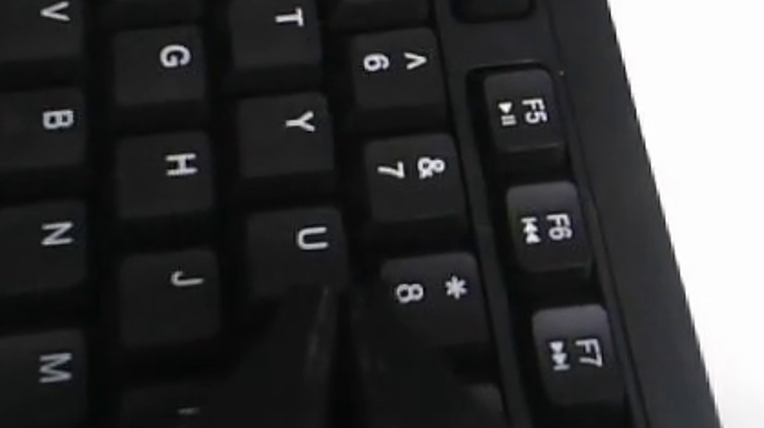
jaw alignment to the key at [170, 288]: 1.0 inches left and 0.3 inches up
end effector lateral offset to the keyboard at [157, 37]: 1.1 inches left
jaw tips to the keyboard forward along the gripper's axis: 1.7 inches
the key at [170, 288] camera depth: 5.1 inches
